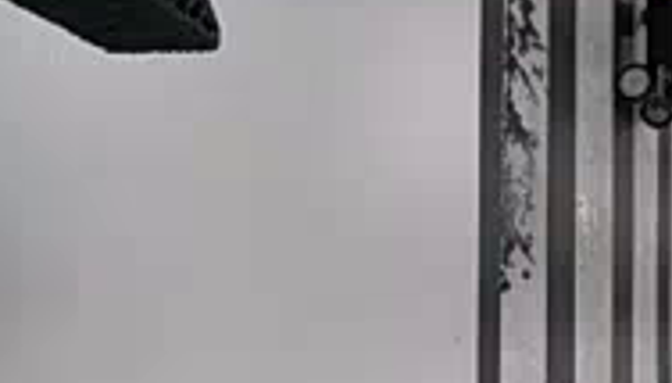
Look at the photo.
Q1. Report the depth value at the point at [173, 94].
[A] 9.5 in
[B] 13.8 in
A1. B

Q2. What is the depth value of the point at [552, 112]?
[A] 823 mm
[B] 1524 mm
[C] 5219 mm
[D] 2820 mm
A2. D

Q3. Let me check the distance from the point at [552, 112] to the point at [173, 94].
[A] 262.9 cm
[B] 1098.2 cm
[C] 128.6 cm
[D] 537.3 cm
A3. A

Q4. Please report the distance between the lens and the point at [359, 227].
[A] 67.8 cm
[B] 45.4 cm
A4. B

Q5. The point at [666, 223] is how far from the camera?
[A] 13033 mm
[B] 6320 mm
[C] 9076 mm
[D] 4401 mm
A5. D

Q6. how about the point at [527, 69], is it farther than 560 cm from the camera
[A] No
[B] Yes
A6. A

